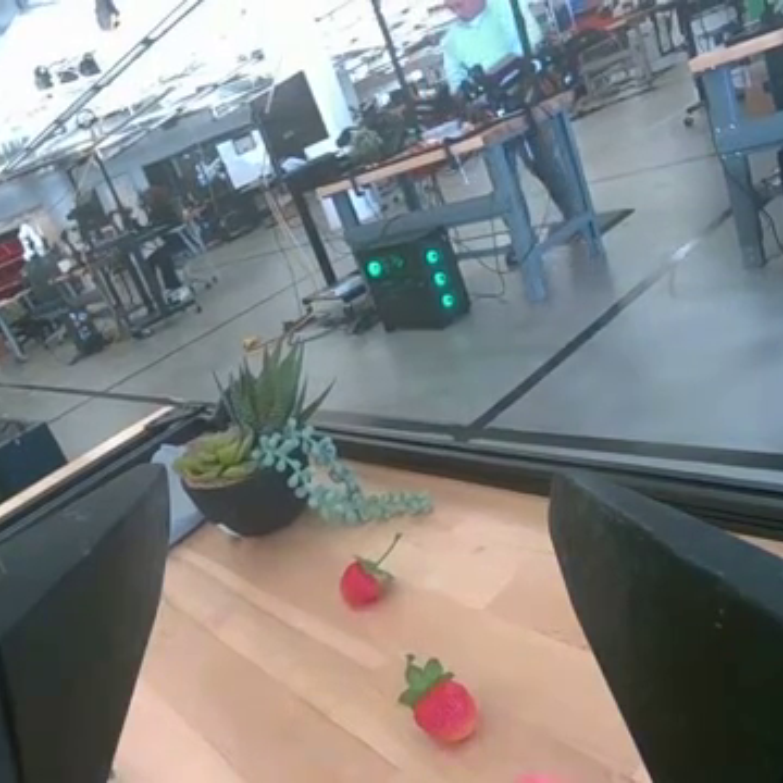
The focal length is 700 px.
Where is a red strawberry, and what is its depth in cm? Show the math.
Pixel: (442, 705)
Endpoints: (406, 672), (468, 733)
Size in the image = sqrt((468 - 406)^2 + (733 - 672)^2) = 87 px
True size: about 3.7 cm
Distance = focal length * true size / size in the image = 700 * 3.7 / 87 = 29.8 cm
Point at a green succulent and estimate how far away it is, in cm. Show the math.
Pixel: (264, 394)
Endpoints: (233, 419), (301, 372)
Size in the image = sqrt((301 - 233)^2 + (419 - 372)^2) = 83 px
True size: about 6.6 cm
Distance = focal length * true size / size in the image = 700 * 6.6 / 83 = 55.7 cm
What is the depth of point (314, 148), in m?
3.458
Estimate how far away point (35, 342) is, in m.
4.032
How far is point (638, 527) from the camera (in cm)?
8.3
